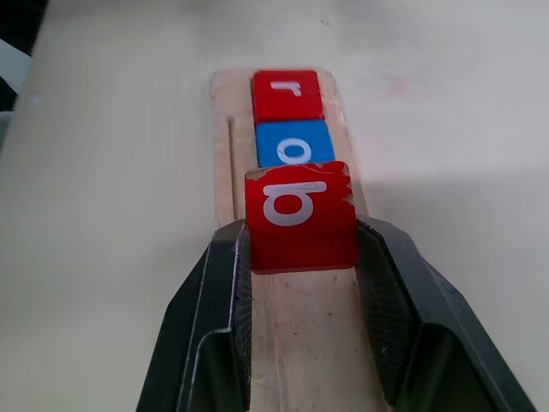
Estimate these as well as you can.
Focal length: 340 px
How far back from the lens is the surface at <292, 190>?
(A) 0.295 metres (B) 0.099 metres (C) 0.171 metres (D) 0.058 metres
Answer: (B) 0.099 metres
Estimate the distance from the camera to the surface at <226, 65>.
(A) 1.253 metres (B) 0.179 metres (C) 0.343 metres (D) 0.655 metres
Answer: (B) 0.179 metres
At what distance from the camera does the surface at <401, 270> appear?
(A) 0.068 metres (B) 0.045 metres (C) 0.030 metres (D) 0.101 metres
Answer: (A) 0.068 metres
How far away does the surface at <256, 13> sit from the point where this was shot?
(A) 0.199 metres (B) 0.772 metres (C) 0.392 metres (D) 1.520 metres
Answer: (A) 0.199 metres
